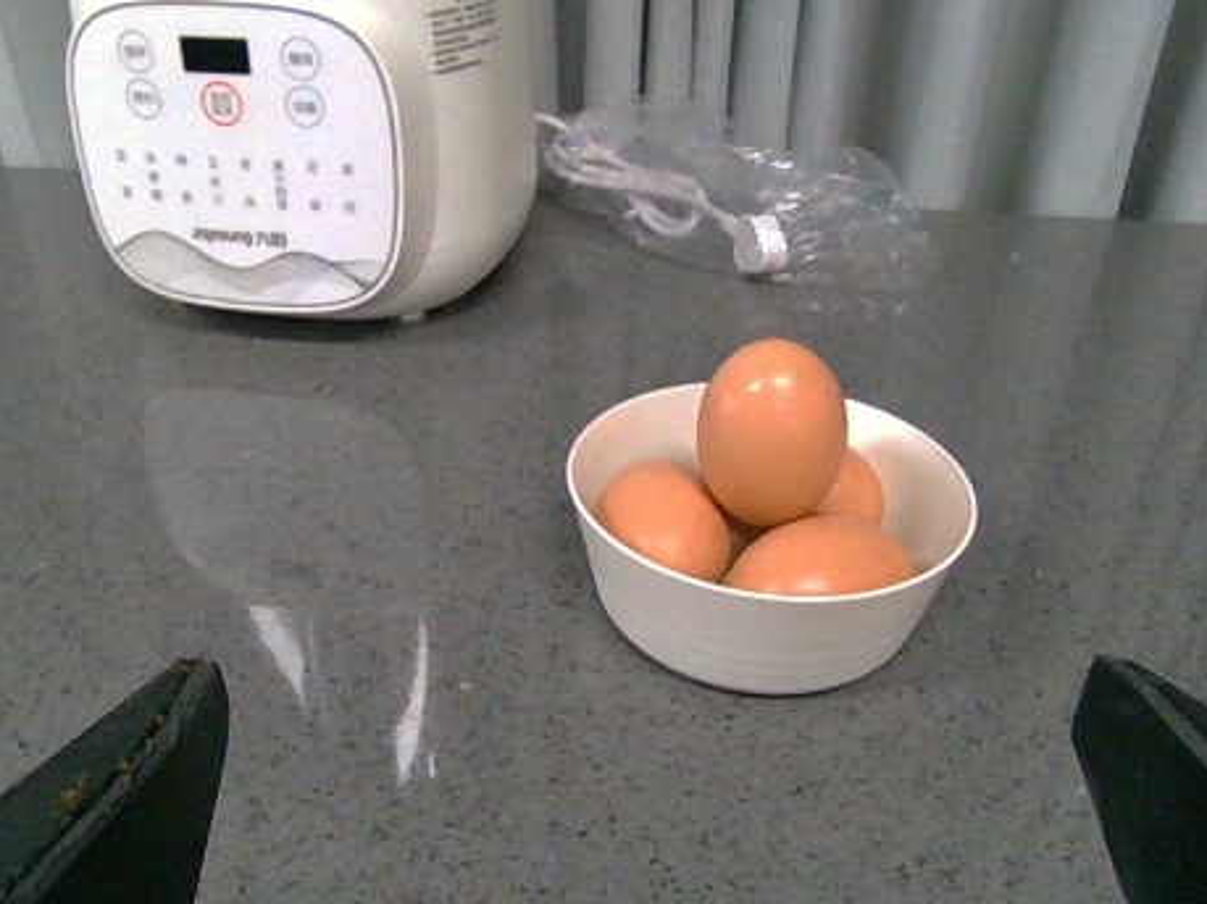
Question: Give me the width of the egg near (774, 413), please. [centimetres] Reply in plain English.
Answer: Best guess: 4.1 centimetres.

Question: How far is the white bowl from me, looking through this camera, in centimetres? Reply in plain English.
Answer: 27.4 centimetres or so.

